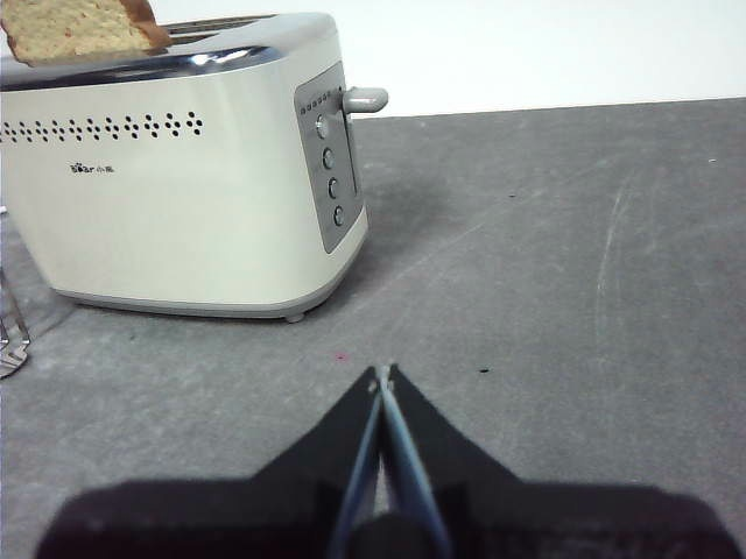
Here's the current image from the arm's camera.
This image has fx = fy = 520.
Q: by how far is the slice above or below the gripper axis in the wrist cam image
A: Up by 96 mm.
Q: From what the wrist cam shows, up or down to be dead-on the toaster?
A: Up.
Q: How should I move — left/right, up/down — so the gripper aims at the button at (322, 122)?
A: Left by 38 mm, up by 43 mm.
